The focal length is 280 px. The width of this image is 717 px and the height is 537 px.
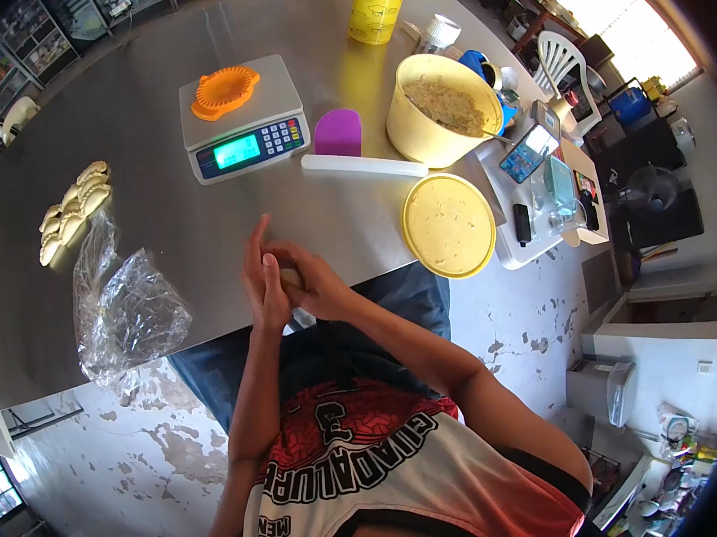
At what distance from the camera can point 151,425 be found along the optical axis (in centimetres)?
102.5

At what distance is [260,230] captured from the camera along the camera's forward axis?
340 mm

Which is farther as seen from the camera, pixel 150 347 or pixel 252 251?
pixel 150 347

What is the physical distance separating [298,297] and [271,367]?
0.111m

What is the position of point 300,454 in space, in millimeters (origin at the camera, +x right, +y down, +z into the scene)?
(-77, 264, 320)

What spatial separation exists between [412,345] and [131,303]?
0.486 meters

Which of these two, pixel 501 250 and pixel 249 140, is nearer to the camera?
pixel 249 140

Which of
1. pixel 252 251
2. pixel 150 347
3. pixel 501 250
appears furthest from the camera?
pixel 501 250

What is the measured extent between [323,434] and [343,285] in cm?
22.6

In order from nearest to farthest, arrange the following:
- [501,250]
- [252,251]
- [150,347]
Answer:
[252,251], [150,347], [501,250]

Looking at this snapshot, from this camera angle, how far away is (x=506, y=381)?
1.381 m

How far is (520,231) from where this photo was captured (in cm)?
57.3

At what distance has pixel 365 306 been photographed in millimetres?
366

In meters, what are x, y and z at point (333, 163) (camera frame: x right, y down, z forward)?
(-0.041, -0.182, 0.453)

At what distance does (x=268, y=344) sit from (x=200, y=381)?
0.242 metres

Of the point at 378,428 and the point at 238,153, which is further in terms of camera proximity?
the point at 238,153

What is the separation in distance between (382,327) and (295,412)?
20.8 centimetres

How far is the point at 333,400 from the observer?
402mm

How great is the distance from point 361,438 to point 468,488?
190 mm

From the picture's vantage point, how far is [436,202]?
0.487 m

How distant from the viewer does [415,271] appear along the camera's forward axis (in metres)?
0.523

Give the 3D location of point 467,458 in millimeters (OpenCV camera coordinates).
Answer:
(108, 179, 202)

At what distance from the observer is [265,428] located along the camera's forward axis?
1.122 feet
